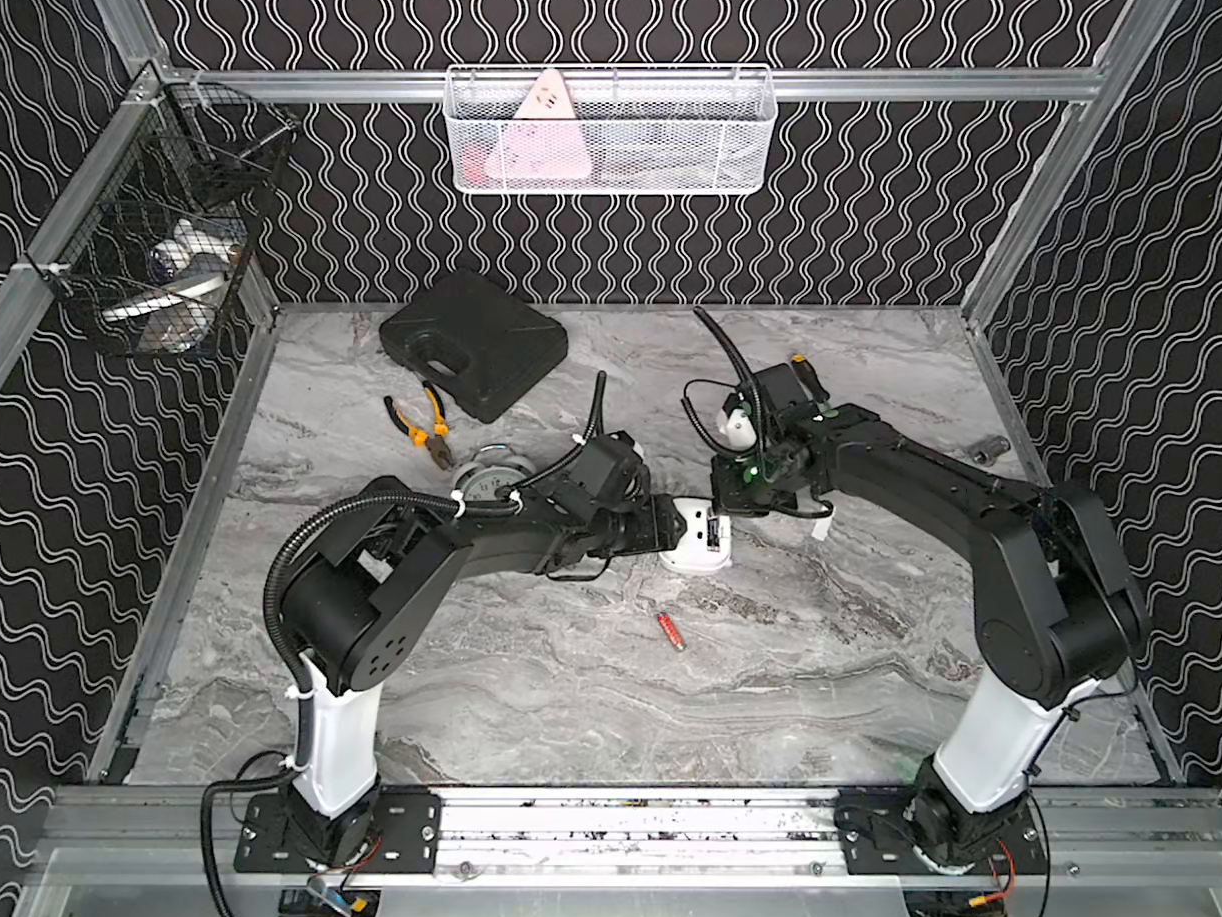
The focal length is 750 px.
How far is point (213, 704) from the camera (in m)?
0.85
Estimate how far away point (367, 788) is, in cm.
65.7
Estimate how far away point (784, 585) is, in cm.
93.7
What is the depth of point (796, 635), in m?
0.90
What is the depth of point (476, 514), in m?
0.60
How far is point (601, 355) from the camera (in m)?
1.17
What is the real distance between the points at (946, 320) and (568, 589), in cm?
77.4
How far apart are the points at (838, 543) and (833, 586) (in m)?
0.06
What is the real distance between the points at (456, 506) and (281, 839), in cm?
45.5
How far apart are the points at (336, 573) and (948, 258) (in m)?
1.06
